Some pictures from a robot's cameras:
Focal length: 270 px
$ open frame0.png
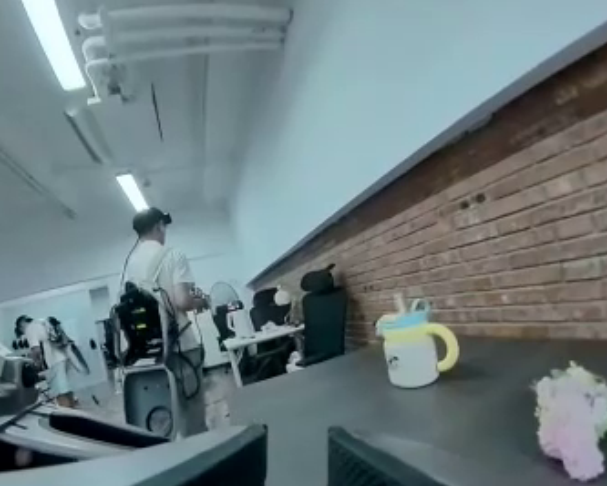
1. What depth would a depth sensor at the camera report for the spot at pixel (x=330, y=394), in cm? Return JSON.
{"result_cm": 62}
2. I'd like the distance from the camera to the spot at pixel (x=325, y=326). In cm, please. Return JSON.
{"result_cm": 169}
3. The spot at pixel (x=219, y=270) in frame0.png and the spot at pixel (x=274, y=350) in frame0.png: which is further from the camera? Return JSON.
{"result": "spot at pixel (x=219, y=270) in frame0.png"}
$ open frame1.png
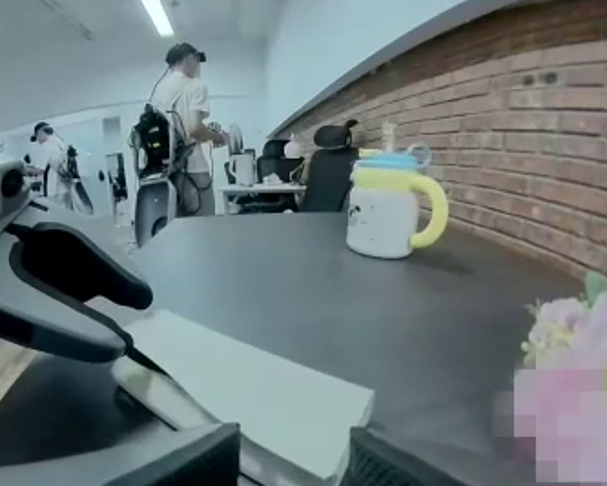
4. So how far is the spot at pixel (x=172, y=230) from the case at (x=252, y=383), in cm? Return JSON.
{"result_cm": 59}
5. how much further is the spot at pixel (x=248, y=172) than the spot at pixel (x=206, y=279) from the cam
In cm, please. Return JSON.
{"result_cm": 201}
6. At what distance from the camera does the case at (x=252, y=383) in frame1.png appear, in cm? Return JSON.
{"result_cm": 13}
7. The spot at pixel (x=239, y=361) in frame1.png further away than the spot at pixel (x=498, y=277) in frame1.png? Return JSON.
{"result": false}
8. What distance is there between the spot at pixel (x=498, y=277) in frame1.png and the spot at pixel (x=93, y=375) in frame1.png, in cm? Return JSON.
{"result_cm": 51}
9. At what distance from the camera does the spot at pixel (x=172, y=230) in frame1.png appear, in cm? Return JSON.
{"result_cm": 64}
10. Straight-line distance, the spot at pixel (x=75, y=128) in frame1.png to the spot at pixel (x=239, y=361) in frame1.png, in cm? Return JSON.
{"result_cm": 547}
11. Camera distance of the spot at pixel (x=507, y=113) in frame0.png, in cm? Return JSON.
{"result_cm": 74}
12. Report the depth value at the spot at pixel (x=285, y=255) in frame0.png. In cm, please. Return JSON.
{"result_cm": 260}
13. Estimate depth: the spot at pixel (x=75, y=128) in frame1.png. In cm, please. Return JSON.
{"result_cm": 367}
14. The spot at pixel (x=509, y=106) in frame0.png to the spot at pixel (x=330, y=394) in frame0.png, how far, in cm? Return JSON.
{"result_cm": 100}
